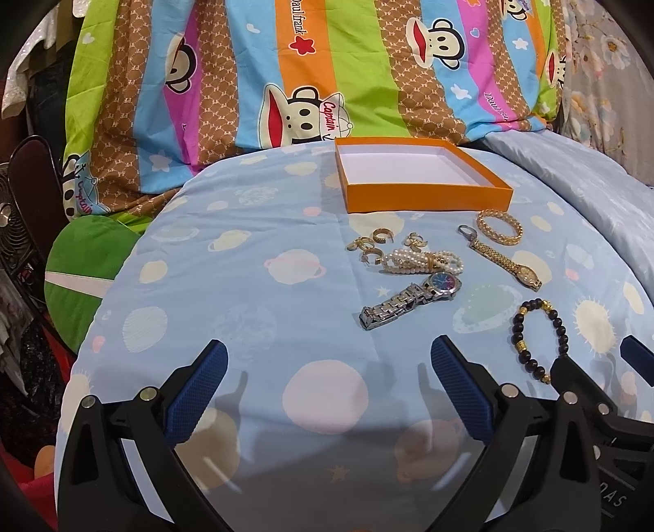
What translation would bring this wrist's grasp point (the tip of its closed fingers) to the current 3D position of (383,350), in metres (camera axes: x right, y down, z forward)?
(0.034, 0.016, 0.013)

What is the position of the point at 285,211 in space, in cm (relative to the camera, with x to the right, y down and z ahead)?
(-4.6, -5.9, 26.8)

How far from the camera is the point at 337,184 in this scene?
311mm

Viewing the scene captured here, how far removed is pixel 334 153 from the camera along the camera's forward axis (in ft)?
1.315

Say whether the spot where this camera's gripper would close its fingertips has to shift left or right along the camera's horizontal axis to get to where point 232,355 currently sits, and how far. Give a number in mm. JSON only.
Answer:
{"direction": "left", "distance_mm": 60}

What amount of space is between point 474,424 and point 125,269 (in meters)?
0.320

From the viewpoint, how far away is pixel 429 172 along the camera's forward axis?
33.3cm

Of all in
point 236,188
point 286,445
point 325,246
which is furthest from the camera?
point 236,188

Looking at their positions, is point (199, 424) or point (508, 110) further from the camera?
point (508, 110)

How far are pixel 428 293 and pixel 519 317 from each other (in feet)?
0.243

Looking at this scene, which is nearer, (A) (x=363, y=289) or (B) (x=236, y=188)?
(A) (x=363, y=289)

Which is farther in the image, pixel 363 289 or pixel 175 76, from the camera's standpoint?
pixel 175 76

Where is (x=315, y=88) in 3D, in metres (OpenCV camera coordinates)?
(-0.027, -0.410, 0.479)

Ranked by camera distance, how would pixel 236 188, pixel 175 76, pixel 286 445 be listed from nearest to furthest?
pixel 286 445 < pixel 236 188 < pixel 175 76

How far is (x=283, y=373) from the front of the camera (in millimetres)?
137

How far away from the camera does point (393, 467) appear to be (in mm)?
91

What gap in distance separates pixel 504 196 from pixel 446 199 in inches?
3.23

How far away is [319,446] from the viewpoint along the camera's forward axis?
0.103 metres

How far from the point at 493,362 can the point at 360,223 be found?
6.72 inches

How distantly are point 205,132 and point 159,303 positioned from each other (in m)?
0.505

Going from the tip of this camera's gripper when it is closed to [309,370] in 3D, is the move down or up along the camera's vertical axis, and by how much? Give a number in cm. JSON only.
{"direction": "down", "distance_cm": 2.6}

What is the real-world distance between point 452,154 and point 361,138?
160 mm

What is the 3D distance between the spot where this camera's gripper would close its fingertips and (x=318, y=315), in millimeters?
36

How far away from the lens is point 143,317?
0.168m

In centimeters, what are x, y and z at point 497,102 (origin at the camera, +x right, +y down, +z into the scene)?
(51.6, -49.1, 50.9)

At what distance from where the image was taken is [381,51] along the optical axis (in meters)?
0.461

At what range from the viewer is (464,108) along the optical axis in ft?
1.619
